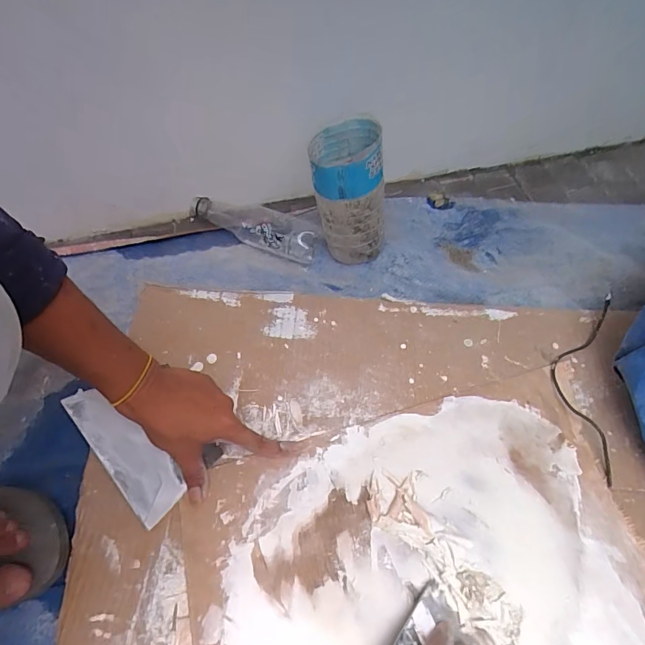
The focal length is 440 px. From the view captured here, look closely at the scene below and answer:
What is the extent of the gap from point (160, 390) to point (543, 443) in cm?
38.3

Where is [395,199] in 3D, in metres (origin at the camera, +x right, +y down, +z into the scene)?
(0.109, -0.184, 0.664)

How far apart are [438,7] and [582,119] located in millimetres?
454

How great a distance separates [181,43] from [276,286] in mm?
311

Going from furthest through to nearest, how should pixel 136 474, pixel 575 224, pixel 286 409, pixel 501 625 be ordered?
1. pixel 575 224
2. pixel 286 409
3. pixel 136 474
4. pixel 501 625

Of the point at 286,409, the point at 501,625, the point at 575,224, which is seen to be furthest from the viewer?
the point at 575,224

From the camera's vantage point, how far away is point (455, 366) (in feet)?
1.68

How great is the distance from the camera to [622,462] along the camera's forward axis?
0.45 meters

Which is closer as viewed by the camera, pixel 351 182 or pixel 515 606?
pixel 515 606

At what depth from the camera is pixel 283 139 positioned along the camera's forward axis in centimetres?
48.2

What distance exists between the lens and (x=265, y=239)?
1.941 feet

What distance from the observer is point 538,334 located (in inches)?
20.54

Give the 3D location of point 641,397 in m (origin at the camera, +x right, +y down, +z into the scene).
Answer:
(0.310, 0.073, 0.429)

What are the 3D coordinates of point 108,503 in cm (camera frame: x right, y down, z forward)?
(-21.9, 18.5, 45.1)

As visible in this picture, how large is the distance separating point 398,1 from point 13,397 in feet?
1.82

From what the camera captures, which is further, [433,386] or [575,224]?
[575,224]

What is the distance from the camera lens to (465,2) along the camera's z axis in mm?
350

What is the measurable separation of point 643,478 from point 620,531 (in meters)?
0.06

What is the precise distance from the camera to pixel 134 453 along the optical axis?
1.441ft

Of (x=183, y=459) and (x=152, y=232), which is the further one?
(x=152, y=232)

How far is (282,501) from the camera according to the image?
1.449 feet

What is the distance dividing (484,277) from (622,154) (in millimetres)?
348

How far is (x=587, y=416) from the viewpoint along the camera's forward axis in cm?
47.4
